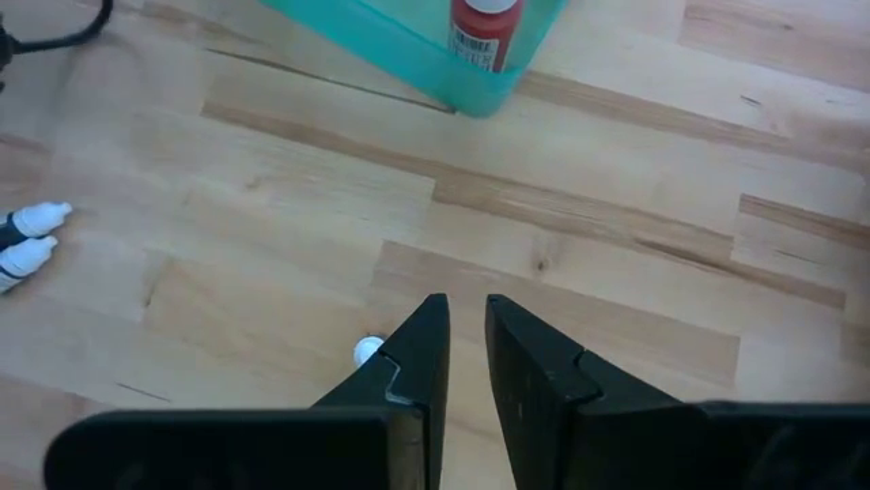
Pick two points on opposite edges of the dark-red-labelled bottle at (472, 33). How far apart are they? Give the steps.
Real size ≈ 3.0 cm
Opposite edges: (451, 32), (512, 36)
Size in the image = √((512 − 451)² + (36 − 32)²) = 61 px
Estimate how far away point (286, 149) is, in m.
0.274
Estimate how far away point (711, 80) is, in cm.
28.3
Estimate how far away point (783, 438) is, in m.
0.036
